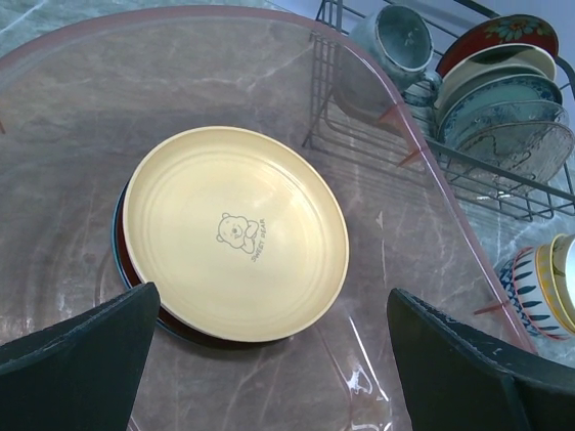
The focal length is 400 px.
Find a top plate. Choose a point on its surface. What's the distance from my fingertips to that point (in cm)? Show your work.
Where the fingertips would meet: pixel (271, 296), depth ≈ 14.9 cm
Top plate: pixel (234, 225), depth ≈ 36.3 cm
Forward = object depth - fingertip depth = 36.3 - 14.9 = 21.4 cm
Right of the fingertips ≈ -4.1 cm
Down from the fingertips ≈ -3.8 cm
Distance = sqrt(forward^2 + right^2 + down^2) = sqrt(21.4^2 + (-4.1)^2 + (-3.8)^2) = 22.1 cm
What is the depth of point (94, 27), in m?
0.236
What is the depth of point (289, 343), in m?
0.388
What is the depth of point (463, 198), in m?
0.560
